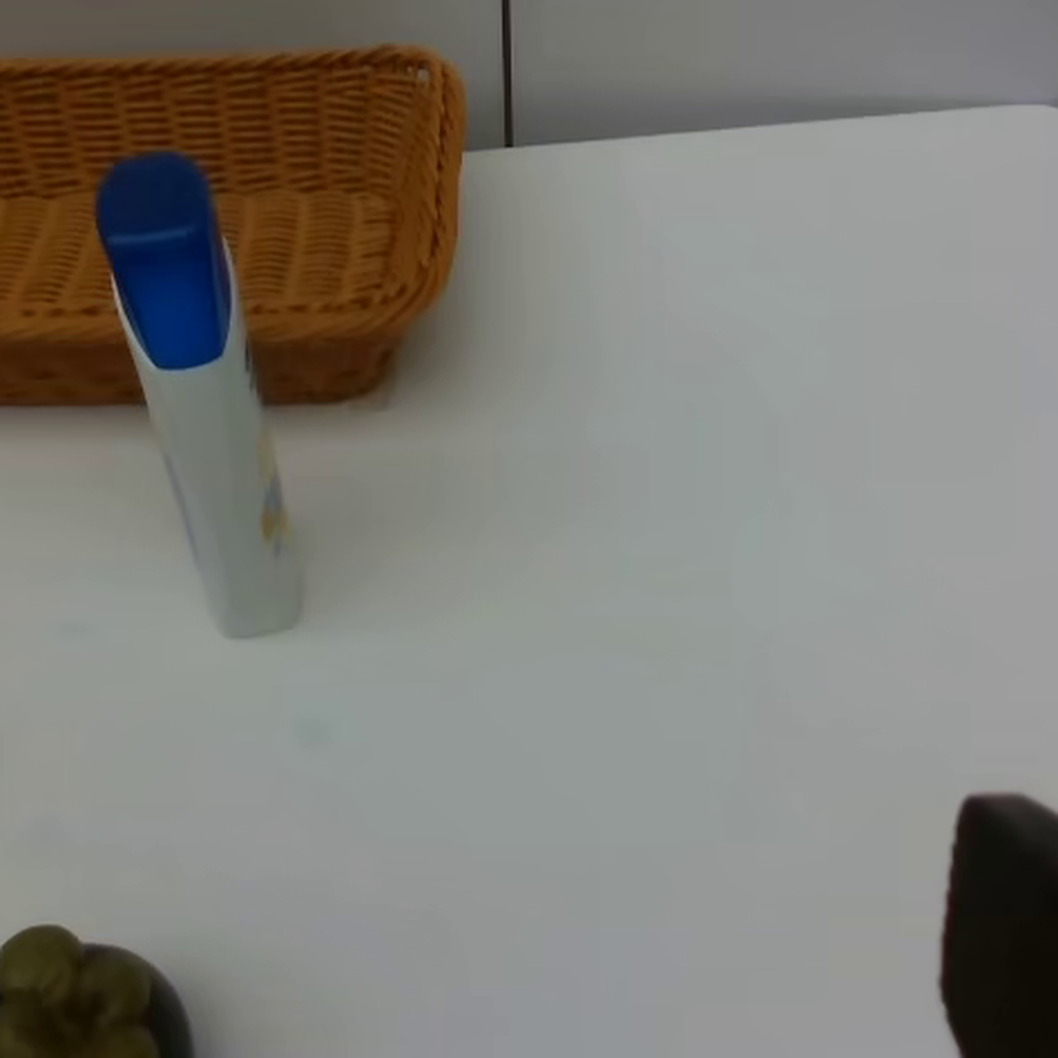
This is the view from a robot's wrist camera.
How about the white bottle, does it exceed 2 inches across?
No
How far off is the tan basket from whoever took this picture (inches)?
24.4 inches
What's the depth of the dark fruit in this frame (inches)?
12.7 inches
distance camera the white bottle
Use inches.
15.0 inches
